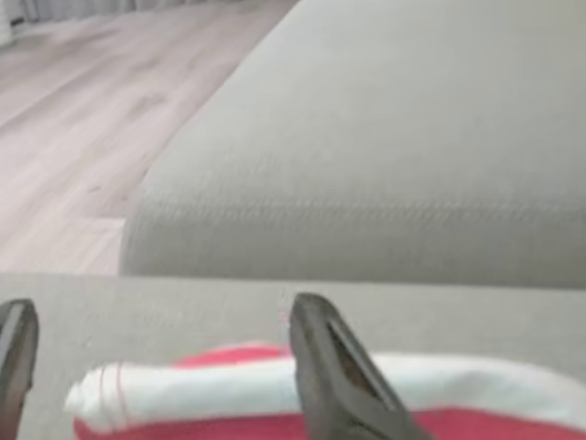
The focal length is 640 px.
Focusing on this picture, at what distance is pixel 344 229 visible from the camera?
0.54m

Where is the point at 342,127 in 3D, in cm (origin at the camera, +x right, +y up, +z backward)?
(4.2, 8.3, -61.2)

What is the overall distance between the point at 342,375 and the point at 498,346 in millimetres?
229

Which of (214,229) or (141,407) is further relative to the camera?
(214,229)

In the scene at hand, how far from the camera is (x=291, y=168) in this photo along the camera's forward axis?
570 millimetres

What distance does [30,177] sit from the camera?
1.54 metres

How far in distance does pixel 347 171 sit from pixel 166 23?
2.85m

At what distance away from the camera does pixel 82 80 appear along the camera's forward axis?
235.5 centimetres

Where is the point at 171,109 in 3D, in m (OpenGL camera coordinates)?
(-0.369, 0.338, -1.940)

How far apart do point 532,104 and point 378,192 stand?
176 millimetres

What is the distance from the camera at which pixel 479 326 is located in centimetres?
31.6

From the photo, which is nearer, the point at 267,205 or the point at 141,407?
the point at 141,407

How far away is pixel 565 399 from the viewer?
7.40 inches

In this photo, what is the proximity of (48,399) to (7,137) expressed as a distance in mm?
1784

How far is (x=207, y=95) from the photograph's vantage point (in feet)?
6.67

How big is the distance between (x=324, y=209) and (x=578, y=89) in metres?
0.28

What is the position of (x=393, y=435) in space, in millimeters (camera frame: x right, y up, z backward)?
(12, -26, -79)

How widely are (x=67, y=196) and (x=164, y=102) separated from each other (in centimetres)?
65.8

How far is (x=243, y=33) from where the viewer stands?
2.79 m

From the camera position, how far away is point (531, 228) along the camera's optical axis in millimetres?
512
